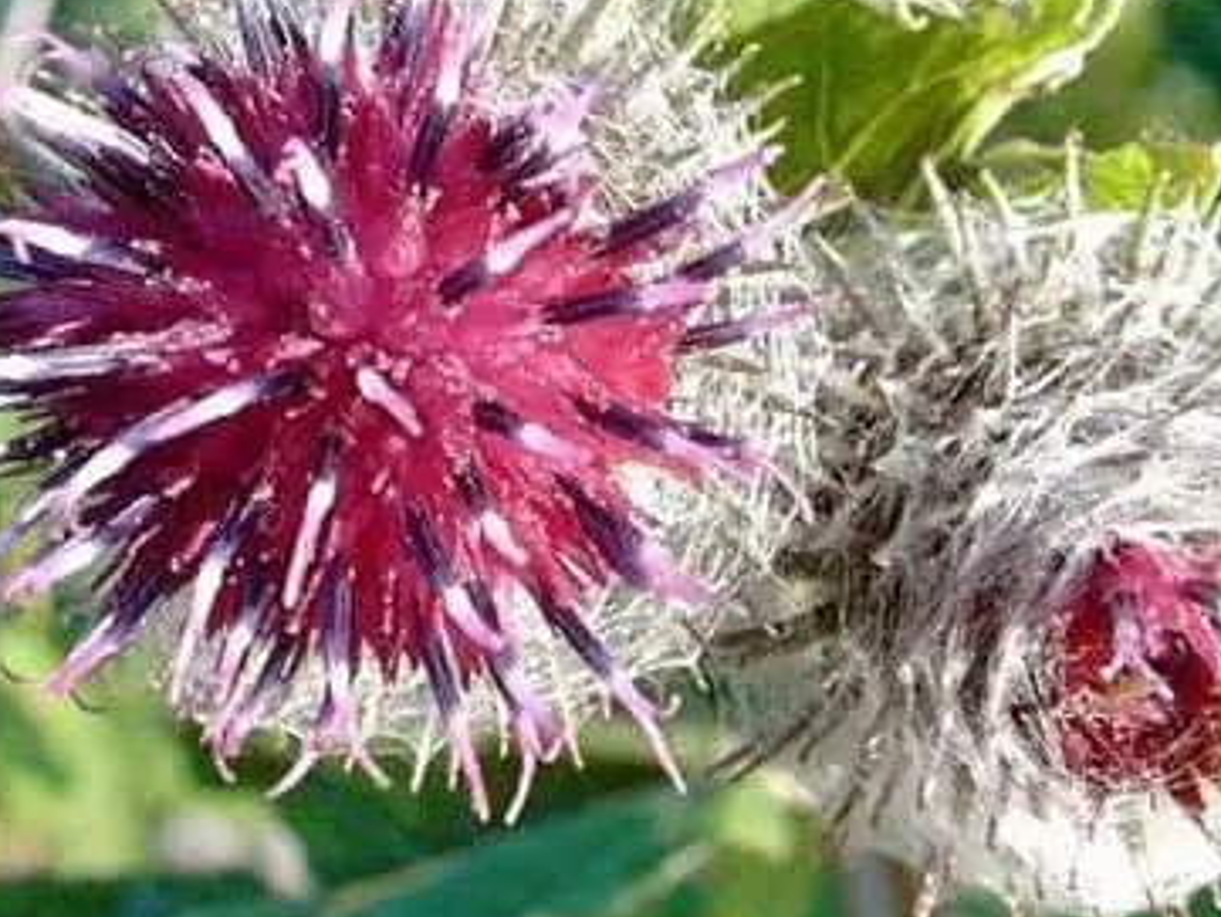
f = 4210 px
Distance of the spiky globe at pixel x=377, y=356 from the lens? A rough figure will do.
104 mm
What's the distance to the green leaf at pixel x=911, y=79 from the camera position? A rough figure will do.
128 mm
If you stretched a string from the spiky globe at pixel x=377, y=356 straight to the green leaf at pixel x=911, y=79, how long would it be? A rough figure will do.
30 mm
